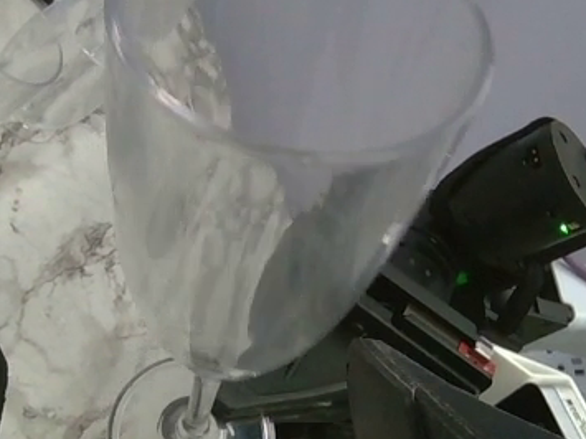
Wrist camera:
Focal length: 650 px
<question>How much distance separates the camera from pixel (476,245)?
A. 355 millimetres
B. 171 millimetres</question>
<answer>A</answer>
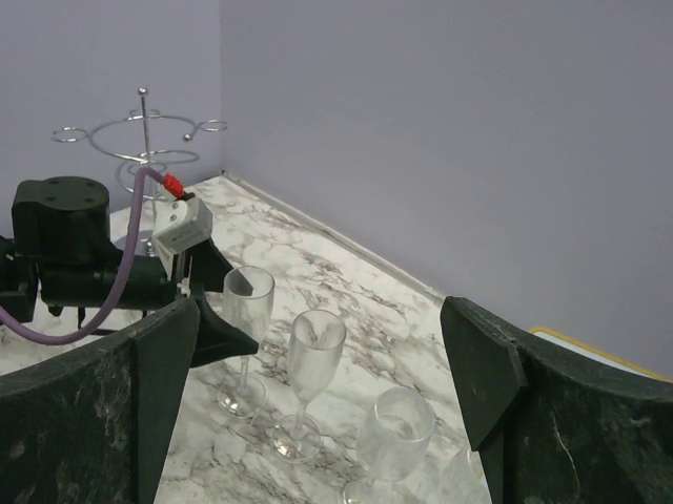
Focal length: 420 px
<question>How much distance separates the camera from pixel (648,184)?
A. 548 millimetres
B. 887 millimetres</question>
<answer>A</answer>
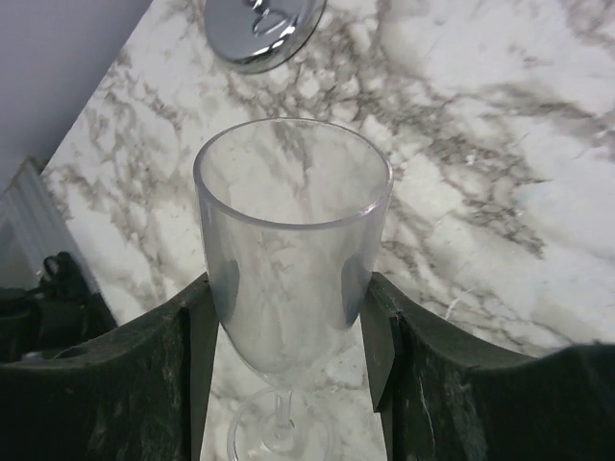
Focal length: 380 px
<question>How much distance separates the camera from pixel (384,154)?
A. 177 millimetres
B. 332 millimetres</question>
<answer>B</answer>
